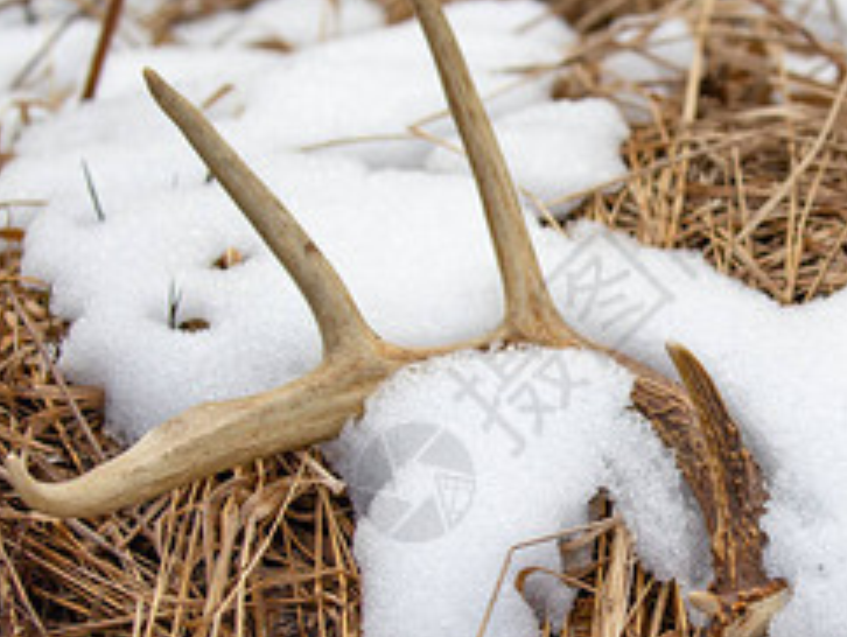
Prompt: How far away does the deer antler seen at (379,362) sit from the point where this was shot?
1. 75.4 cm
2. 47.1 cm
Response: 1.

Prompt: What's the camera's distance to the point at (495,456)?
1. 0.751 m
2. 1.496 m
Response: 1.

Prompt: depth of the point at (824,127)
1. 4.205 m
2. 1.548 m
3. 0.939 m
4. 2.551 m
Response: 3.

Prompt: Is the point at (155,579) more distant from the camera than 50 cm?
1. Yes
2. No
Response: 1.

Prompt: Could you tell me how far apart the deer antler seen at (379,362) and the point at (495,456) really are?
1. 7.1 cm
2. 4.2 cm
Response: 1.

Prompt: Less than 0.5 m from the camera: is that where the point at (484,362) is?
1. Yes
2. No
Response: 2.

